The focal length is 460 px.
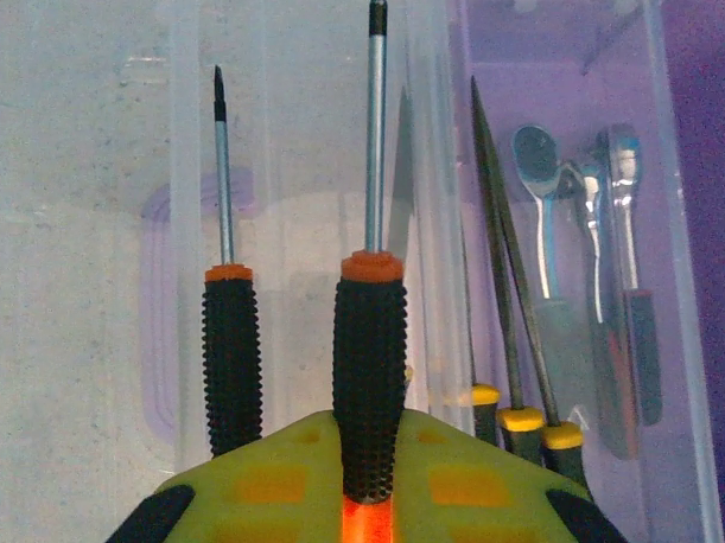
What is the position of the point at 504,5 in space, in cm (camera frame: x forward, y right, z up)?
(24.4, 7.6, 14.2)

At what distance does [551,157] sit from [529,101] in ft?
0.121

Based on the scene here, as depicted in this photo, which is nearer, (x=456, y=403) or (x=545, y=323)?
(x=456, y=403)

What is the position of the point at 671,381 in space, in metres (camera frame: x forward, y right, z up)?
(0.233, 0.157, -0.056)

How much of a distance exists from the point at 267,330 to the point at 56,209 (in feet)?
0.381

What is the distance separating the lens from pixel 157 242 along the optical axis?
221mm

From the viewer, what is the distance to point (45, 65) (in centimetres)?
22.3

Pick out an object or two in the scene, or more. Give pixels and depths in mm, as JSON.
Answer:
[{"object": "orange-collared screwdriver", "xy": [369, 377], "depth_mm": 85}]

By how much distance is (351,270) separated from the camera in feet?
0.285

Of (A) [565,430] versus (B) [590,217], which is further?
(B) [590,217]

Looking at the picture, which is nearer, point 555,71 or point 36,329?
point 36,329

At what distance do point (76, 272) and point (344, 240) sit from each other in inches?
5.05

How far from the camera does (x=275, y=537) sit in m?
0.058

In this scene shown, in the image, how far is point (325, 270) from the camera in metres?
0.228

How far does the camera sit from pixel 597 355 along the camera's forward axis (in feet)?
0.757

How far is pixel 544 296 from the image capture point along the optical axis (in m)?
0.231

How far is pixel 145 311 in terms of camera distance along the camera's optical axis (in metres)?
0.218

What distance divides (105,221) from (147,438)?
0.343ft
